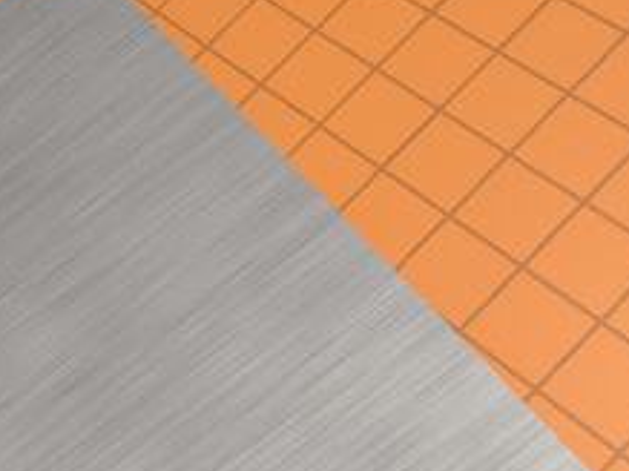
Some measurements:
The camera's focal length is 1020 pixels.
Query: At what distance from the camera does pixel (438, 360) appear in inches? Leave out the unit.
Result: 7.3
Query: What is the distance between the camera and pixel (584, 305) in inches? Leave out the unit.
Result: 7.4
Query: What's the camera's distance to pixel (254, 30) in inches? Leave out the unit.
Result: 8.9
